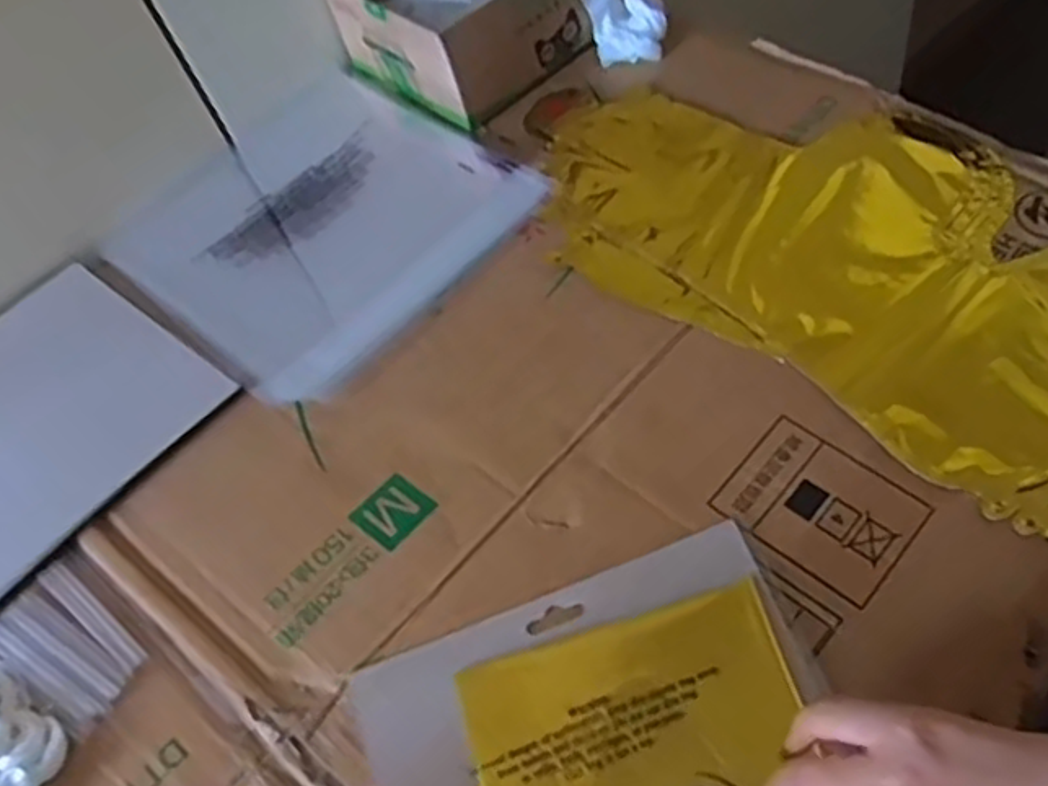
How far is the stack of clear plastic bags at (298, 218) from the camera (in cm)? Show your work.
Edges: (101, 254), (547, 187)
Physical size: about 28.5 cm
Size in the image = sqrt((547 - 101)^2 + (254 - 187)^2) = 451 px
Focal length: about 950 px
Distance from the camera = focal length * physical size / size in the image = 950 * 28.5 / 451 = 60.0 cm
